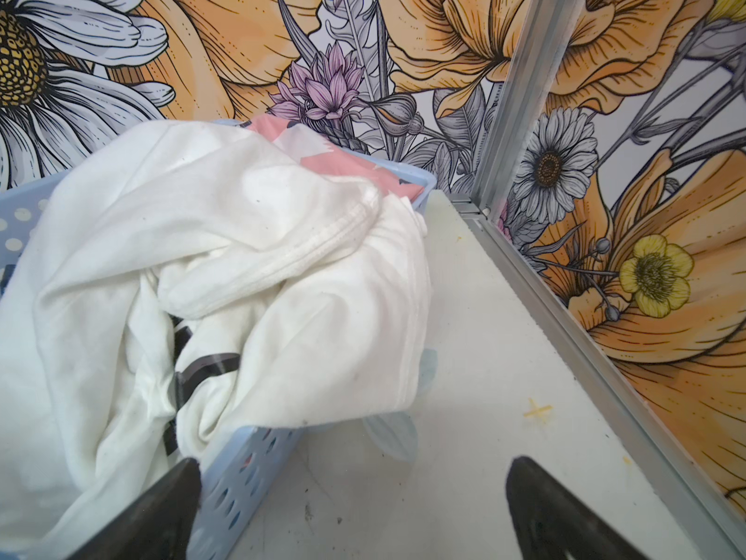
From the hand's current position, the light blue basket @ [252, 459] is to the left.
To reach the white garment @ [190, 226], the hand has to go left.
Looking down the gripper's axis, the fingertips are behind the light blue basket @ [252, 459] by 25 millimetres.
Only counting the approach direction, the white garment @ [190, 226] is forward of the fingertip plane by 81 millimetres.
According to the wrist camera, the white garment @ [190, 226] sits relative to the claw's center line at 49 millimetres up.
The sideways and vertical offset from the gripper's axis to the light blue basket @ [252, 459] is 41 millimetres left and 26 millimetres down.
